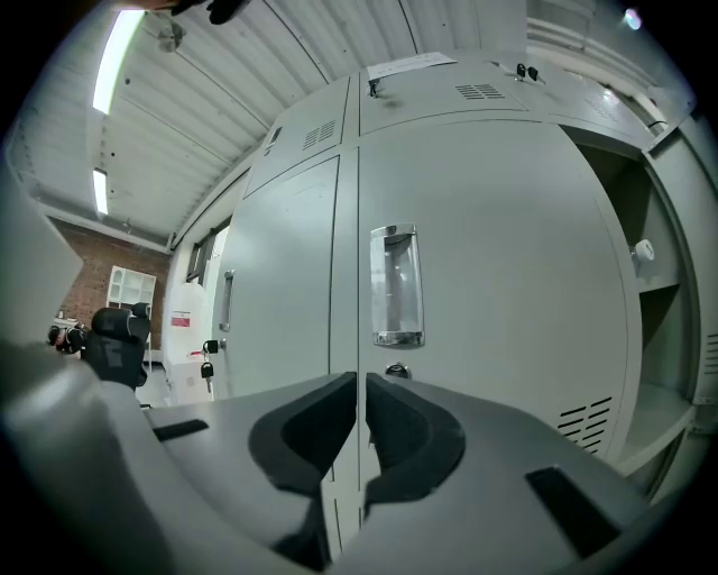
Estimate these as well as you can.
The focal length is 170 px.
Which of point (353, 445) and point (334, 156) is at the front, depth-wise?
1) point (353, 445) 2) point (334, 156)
1) point (353, 445)
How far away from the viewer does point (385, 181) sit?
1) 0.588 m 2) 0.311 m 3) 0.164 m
3) 0.164 m
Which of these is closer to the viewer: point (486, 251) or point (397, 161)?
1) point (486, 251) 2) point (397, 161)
1) point (486, 251)
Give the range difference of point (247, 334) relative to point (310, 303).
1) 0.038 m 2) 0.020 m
1) 0.038 m
